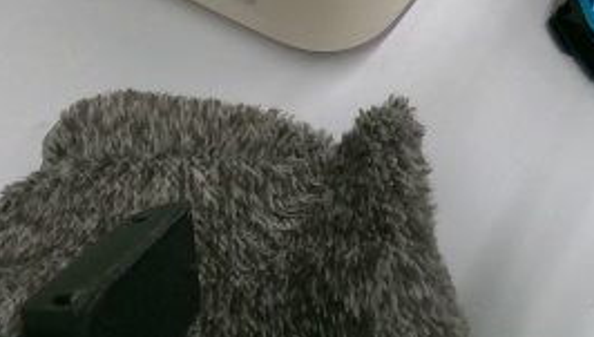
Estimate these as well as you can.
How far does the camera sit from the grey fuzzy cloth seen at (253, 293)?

0.123 metres.

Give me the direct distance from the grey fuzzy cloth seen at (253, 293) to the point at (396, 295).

0.037 metres.

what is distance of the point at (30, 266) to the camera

0.128 metres.

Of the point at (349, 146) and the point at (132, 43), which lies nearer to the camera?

The point at (349, 146).

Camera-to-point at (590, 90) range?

0.172 metres.

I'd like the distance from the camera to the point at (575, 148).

0.163 metres.

